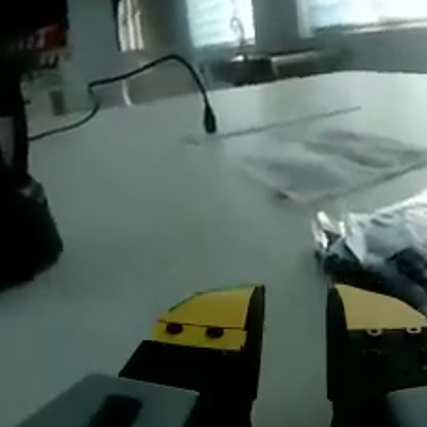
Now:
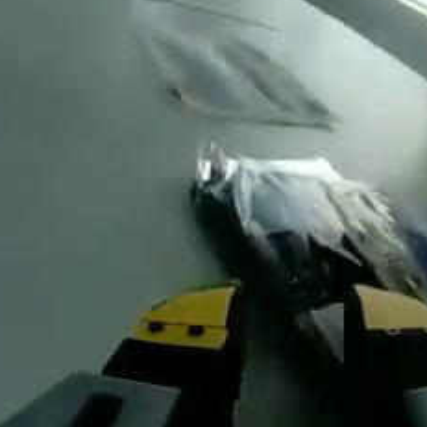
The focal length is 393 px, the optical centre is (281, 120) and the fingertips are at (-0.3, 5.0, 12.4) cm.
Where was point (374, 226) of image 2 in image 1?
out of view
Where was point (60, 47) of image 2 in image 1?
[170, 201]
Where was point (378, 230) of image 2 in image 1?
out of view
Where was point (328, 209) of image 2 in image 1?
out of view
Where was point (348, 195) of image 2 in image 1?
out of view
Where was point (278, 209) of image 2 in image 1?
[390, 238]
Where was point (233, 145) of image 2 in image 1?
[344, 210]
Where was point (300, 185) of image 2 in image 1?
[406, 214]
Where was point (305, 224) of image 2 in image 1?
[417, 239]
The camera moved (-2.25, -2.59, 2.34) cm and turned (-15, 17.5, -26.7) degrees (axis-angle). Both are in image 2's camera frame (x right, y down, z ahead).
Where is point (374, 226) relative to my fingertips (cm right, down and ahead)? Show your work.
In image 1: out of view, so can't triangulate
Depth ≈ 19.6 cm
Right of the camera ≈ 4.9 cm
Down from the camera ≈ 5.5 cm
Offset = (right, down, depth) − fingertips = (4.9, 5.5, 19.6) − (-0.3, 5.0, 12.4) = (5.2, 0.5, 7.2) cm
Between the fingers? no
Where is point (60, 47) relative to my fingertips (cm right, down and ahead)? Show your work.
In image 1: (170, 201)
Lens distortion: too large to triangulate
Depth ≈ 27.0 cm
Right of the camera ≈ -17.4 cm
Down from the camera ≈ -5.8 cm
Offset = (right, down, depth) − fingertips = (-17.4, -5.8, 27.0) − (-0.3, 5.0, 12.4) = (-17.1, -10.8, 14.6) cm
Between the fingers? no
